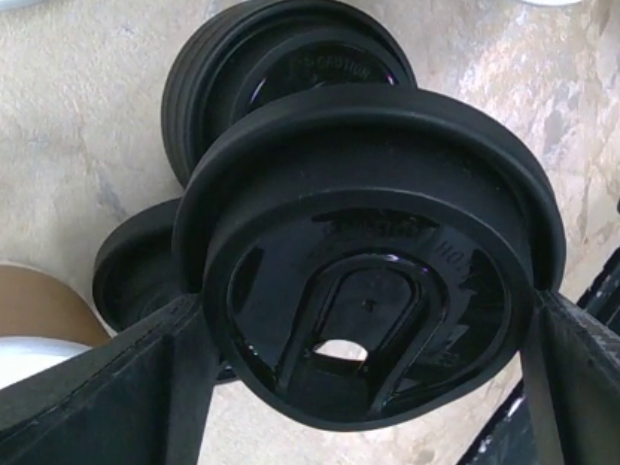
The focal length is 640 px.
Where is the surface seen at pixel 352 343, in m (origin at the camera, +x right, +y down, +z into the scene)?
(0.011, 0.026, 0.156)

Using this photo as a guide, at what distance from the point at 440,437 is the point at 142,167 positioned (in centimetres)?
21.1

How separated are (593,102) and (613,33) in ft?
0.12

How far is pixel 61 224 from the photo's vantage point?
0.757 feet

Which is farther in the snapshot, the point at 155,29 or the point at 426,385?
the point at 155,29

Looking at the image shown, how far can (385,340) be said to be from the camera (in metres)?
0.14

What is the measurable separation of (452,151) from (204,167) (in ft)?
0.16

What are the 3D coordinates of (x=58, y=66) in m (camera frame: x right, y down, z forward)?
(-0.079, -0.054, 0.216)

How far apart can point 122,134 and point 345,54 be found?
0.269 ft

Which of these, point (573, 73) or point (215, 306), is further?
point (573, 73)

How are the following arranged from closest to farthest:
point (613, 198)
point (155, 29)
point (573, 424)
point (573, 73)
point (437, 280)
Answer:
1. point (573, 424)
2. point (437, 280)
3. point (155, 29)
4. point (573, 73)
5. point (613, 198)

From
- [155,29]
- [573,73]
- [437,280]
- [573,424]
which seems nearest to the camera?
[573,424]

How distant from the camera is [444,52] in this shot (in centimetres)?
27.1

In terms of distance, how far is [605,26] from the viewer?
0.997 ft

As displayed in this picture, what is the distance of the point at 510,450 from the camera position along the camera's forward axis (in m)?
0.36

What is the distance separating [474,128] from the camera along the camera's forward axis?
0.12 metres

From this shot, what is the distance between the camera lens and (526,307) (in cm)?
12.9

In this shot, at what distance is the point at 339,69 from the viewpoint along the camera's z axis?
0.686ft

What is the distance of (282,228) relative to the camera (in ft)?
0.40

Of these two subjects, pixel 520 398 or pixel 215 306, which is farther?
pixel 520 398

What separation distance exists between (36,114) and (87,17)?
0.115 ft

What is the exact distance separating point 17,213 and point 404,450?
214 mm

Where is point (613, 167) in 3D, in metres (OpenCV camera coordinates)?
(0.170, -0.036, 0.337)
